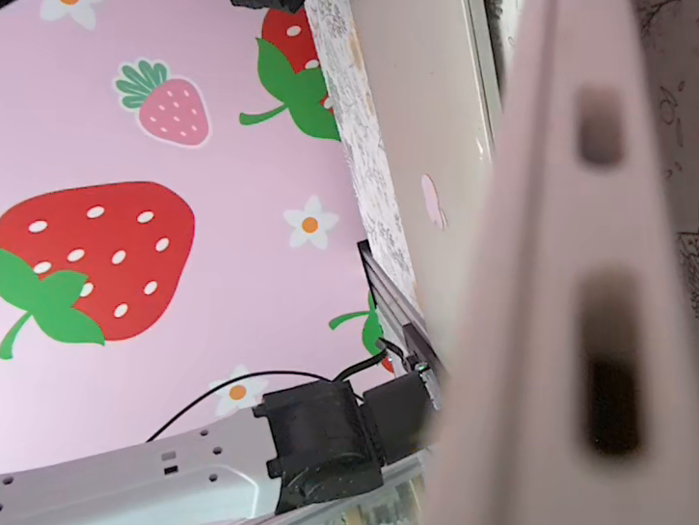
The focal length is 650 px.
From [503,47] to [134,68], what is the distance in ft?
1.978

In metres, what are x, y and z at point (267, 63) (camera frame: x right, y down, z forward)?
(-0.081, -0.211, 0.798)

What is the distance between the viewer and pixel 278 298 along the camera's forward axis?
87.4 cm

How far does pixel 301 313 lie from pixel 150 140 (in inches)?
9.76

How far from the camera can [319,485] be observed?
0.534 meters

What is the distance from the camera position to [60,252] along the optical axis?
81.6 cm

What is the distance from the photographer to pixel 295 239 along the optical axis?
857 mm

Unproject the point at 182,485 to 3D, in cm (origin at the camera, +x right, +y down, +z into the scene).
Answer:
(-10.1, 14.0, 50.5)

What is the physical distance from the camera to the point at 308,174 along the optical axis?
83.8cm

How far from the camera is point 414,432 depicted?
0.552 meters

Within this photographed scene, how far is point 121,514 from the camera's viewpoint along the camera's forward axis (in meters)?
0.494

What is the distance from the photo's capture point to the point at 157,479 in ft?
1.652

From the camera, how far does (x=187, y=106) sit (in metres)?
0.797

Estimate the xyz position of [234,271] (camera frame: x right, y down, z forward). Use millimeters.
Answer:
(-120, 8, 855)
